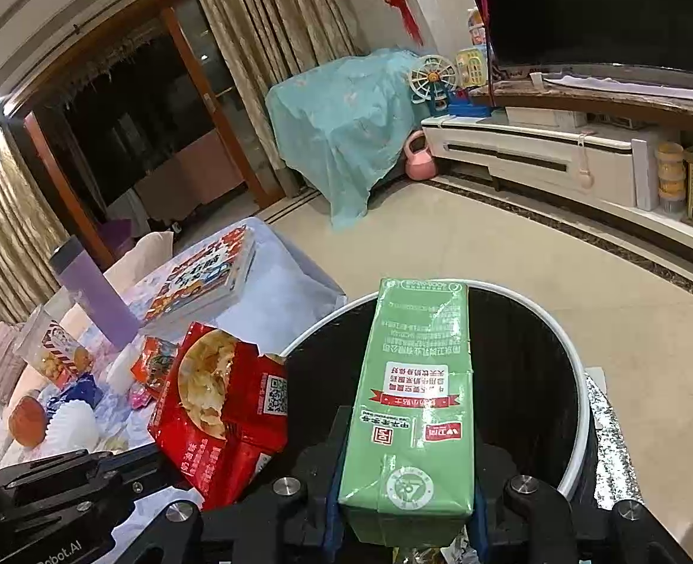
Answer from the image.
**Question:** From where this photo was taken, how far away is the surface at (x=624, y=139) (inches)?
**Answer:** approx. 29.1 in

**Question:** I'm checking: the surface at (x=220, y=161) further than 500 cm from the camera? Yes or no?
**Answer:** no

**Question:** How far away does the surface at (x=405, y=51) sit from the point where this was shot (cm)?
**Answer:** approx. 177.6 cm

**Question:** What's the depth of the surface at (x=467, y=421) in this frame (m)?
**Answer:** approx. 0.085 m

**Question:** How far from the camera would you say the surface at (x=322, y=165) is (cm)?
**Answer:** approx. 183.9 cm

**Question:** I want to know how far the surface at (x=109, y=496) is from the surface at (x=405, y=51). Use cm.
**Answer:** approx. 221.9 cm

